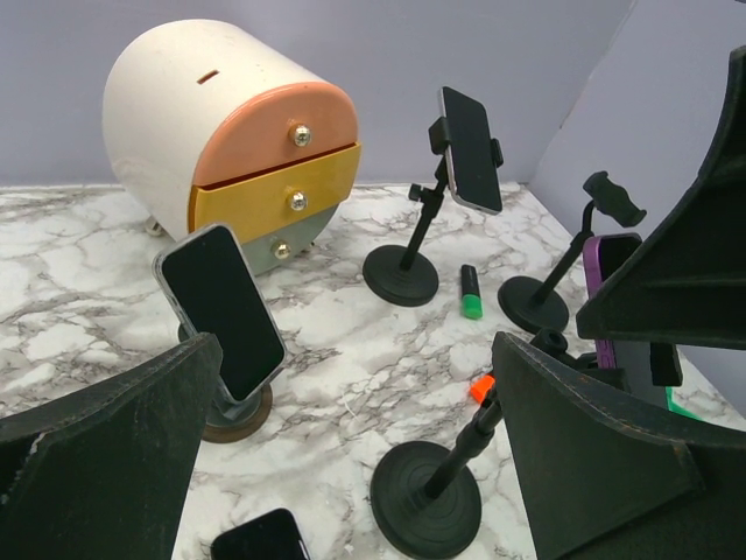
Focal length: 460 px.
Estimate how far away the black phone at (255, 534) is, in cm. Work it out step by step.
Actual size ≈ 6.5 cm
Endpoints: (220, 534), (300, 534)
Apparent size = 300 − 220 = 80 px
Distance = focal length × actual size / apparent size = 460 × 6.5 / 80 = 37.4 cm
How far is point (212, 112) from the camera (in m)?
0.400
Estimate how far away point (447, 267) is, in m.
0.715
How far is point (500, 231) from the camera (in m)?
0.828
